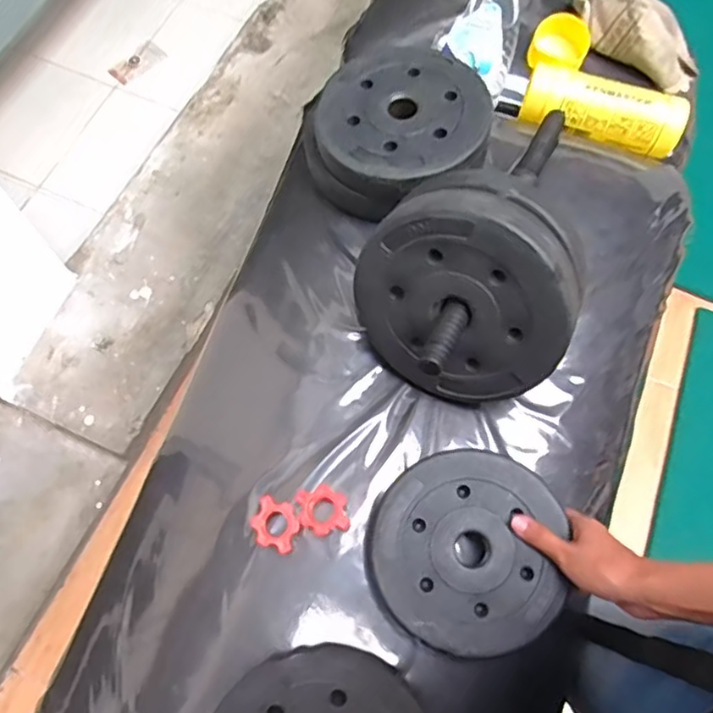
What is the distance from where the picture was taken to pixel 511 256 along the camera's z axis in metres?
0.481

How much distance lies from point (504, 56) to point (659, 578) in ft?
1.923

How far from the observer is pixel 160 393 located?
4.002ft

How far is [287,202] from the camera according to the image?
0.694 metres

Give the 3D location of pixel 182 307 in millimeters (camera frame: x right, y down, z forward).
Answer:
(-352, -97, 1279)

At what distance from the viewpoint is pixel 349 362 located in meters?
0.630

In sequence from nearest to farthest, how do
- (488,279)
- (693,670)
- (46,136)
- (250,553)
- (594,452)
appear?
(693,670) → (488,279) → (250,553) → (594,452) → (46,136)

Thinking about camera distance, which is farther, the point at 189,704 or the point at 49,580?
the point at 49,580

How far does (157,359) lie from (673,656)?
100.4 cm

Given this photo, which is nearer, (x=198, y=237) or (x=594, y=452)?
(x=594, y=452)

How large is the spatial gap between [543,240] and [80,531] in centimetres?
102.9

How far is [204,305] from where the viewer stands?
1.283 meters

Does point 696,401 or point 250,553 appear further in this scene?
point 696,401

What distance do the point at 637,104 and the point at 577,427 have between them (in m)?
0.376

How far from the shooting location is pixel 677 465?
124.9 centimetres

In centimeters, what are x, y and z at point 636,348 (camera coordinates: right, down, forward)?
(28.9, -0.8, 65.1)

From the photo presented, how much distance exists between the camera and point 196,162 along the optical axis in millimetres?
1428

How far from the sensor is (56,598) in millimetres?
1108

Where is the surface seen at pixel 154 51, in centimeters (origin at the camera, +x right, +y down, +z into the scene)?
(-59.1, -89.1, 188.7)

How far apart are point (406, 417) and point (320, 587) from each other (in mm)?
175

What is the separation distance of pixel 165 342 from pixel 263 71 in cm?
74.3

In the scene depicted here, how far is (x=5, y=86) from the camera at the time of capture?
182.7cm

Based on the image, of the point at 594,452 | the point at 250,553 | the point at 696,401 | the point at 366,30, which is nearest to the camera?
the point at 250,553
